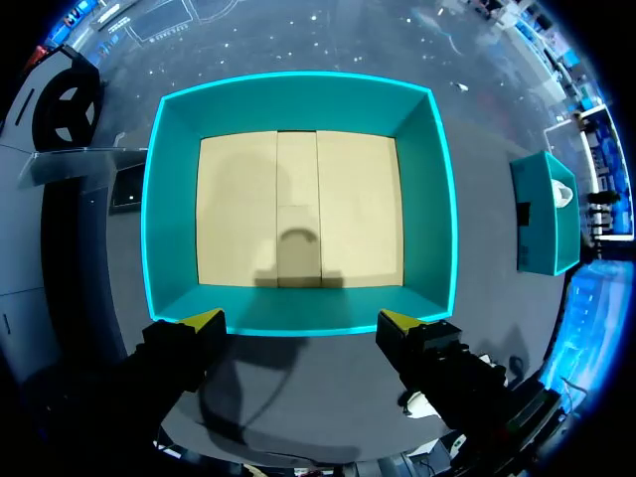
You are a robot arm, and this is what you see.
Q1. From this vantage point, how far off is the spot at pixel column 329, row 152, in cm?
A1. 33.2 cm

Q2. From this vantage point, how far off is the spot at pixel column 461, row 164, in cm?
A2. 34.5 cm

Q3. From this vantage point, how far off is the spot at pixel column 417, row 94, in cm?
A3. 20.9 cm

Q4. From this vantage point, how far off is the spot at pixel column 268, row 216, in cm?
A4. 33.0 cm

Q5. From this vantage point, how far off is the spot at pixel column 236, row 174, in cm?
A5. 32.8 cm

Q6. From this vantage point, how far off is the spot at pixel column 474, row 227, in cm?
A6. 34.6 cm

